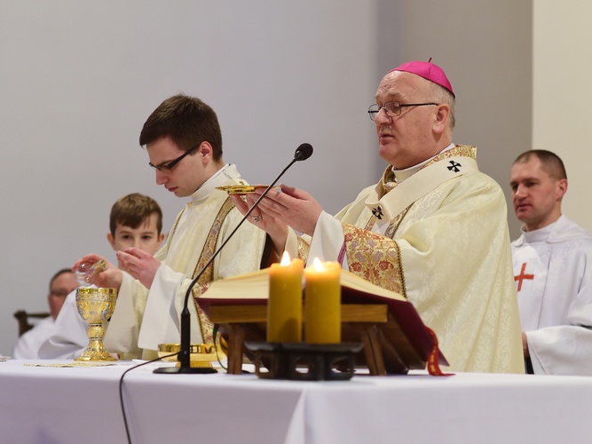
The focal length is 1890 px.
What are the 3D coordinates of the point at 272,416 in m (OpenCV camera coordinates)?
(-0.04, 0.35, 3.46)

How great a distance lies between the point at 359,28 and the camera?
1747 centimetres

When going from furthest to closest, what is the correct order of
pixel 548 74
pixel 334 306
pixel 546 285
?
pixel 548 74 → pixel 546 285 → pixel 334 306

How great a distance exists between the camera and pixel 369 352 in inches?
166

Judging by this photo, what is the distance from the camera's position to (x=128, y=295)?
8574 mm

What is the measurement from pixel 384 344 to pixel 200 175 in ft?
16.0

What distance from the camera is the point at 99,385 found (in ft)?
14.3

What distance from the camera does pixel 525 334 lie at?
1088 centimetres

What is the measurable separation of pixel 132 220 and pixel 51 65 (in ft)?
15.1

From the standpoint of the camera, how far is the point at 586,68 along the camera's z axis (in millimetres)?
13779

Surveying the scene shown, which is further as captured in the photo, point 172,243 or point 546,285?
point 546,285

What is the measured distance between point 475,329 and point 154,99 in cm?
916

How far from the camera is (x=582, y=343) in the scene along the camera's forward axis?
36.2 feet

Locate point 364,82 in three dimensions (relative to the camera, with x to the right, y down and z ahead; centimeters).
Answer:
(63, -128, 1734)

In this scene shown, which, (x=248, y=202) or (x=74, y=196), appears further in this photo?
(x=74, y=196)

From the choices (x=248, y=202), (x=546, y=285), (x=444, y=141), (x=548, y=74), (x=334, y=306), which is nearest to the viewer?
(x=334, y=306)

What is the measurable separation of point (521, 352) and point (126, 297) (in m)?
2.11

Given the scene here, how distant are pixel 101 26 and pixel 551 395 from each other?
39.3 feet

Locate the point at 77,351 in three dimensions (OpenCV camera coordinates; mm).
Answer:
(-1102, 652, 9545)

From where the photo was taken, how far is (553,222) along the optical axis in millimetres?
12570

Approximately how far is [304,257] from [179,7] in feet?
30.4

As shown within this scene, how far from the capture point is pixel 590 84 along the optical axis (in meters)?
13.7

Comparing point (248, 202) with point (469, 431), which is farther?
point (248, 202)
